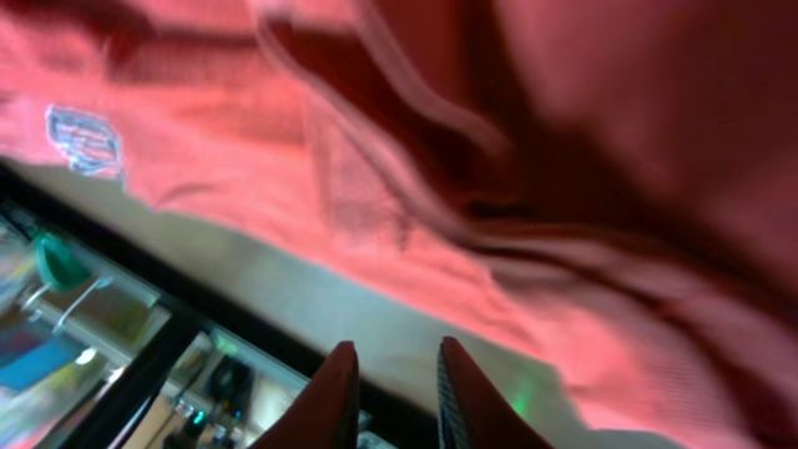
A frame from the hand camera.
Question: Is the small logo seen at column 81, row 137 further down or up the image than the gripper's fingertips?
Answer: In the image, the small logo seen at column 81, row 137 appears further up.

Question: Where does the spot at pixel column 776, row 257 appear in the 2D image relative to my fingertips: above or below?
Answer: In the 2D image, the spot at pixel column 776, row 257 is above the fingertips.

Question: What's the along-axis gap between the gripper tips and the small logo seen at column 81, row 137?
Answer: Looks like 8.2 cm.

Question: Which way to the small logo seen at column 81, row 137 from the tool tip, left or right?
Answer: My answer: left.

